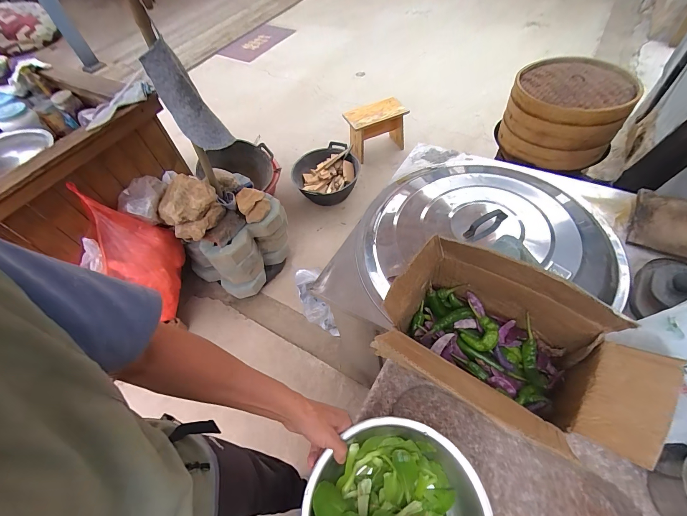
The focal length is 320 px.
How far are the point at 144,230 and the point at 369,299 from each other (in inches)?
38.68

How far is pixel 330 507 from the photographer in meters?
0.466

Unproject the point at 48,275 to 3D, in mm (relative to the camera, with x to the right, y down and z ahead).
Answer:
(-216, 13, 232)

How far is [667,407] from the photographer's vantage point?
348 mm

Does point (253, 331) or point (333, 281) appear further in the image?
point (253, 331)

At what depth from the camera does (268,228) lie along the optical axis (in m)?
1.370

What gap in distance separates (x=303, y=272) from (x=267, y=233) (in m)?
0.434

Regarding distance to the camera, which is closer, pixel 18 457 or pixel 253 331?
pixel 18 457

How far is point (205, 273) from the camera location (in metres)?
1.538

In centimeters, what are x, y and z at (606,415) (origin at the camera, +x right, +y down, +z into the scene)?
(31.0, 18.5, 37.4)

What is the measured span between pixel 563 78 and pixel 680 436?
0.936m

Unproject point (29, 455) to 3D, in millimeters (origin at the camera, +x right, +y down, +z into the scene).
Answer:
(-183, 115, 184)

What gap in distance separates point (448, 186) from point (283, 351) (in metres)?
0.979

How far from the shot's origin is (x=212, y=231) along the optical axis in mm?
1304

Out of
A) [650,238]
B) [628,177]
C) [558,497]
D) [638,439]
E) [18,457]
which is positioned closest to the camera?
[18,457]

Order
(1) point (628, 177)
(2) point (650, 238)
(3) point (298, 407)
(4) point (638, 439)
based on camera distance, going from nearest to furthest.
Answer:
(4) point (638, 439) → (3) point (298, 407) → (2) point (650, 238) → (1) point (628, 177)

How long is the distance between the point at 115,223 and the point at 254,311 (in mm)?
668

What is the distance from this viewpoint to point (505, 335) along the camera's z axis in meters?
0.547

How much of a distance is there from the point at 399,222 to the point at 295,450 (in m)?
0.937

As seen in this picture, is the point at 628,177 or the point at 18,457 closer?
the point at 18,457

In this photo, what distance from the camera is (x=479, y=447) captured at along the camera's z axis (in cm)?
57.0

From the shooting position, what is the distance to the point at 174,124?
136.8 centimetres

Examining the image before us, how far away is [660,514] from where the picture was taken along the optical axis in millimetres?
471
